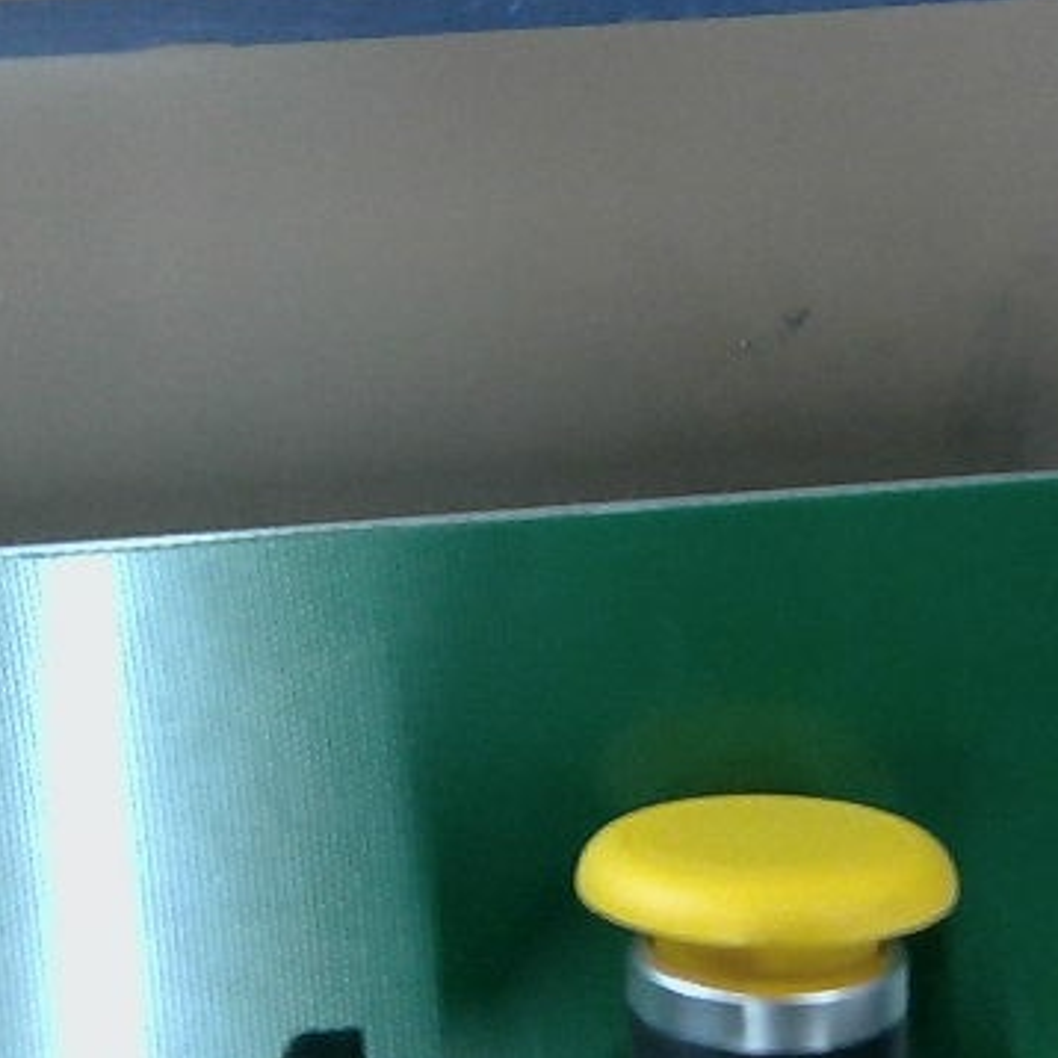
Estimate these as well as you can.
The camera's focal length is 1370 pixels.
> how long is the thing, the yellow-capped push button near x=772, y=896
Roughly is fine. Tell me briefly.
0.04m, roughly.
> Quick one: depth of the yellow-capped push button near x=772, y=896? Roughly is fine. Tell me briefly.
Roughly 0.14m.
